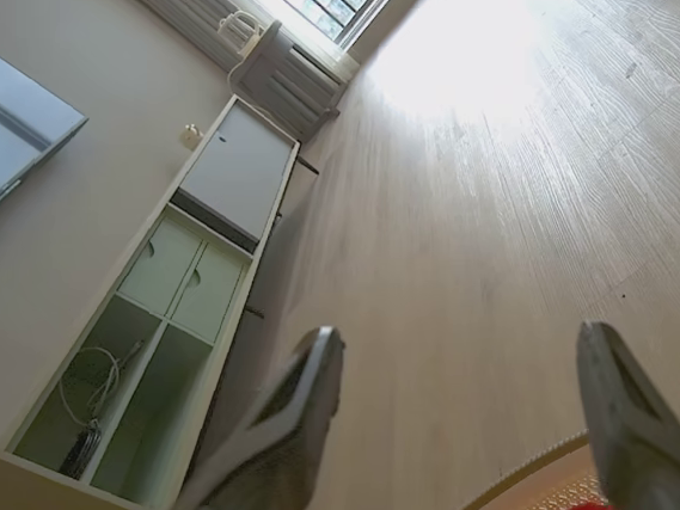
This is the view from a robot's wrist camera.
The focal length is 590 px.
How far away does the spot at pixel (363, 323) sit from the point where this was shot?
1. 0.70 metres
2. 1.47 metres
3. 0.34 metres
2. 1.47 metres
Which lies at a shorter distance from the camera: the spot at pixel (200, 177) or the spot at pixel (436, 502)?
1. the spot at pixel (200, 177)
2. the spot at pixel (436, 502)
2. the spot at pixel (436, 502)
Give the depth of the spot at pixel (300, 290) relative to the camera.
1. 3.05 metres
2. 2.07 metres
3. 4.50 metres
2. 2.07 metres
Estimate the distance between the camera and the spot at pixel (116, 22).
1. 3.48 metres
2. 4.90 metres
1. 3.48 metres
I'd like to know which is nearer the camera: the spot at pixel (173, 303) or the spot at pixel (66, 263).
1. the spot at pixel (66, 263)
2. the spot at pixel (173, 303)
2. the spot at pixel (173, 303)
Give the 3D distance separating the spot at pixel (66, 263) and the spot at pixel (363, 323).
1. 0.57 metres
2. 2.56 metres
3. 5.44 metres
4. 1.21 metres
4. 1.21 metres
